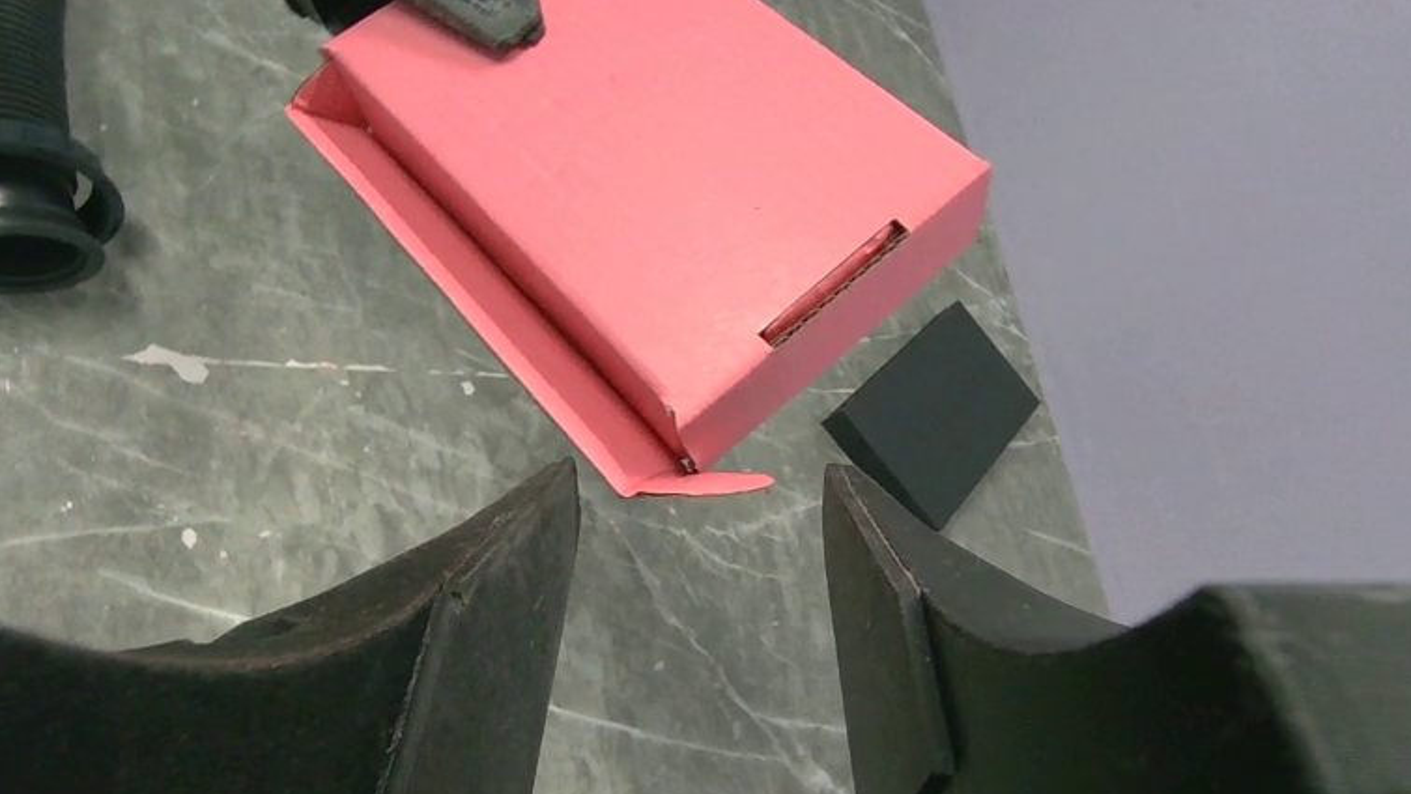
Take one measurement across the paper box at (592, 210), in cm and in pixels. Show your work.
True span ~ 9.3 cm
Edge pixels: (484, 338), (766, 6)
Apparent span = sqrt((766 - 484)**2 + (338 - 6)**2) = 436 px
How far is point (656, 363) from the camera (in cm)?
14.2
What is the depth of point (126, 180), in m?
0.396
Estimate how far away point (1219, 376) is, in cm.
53.5
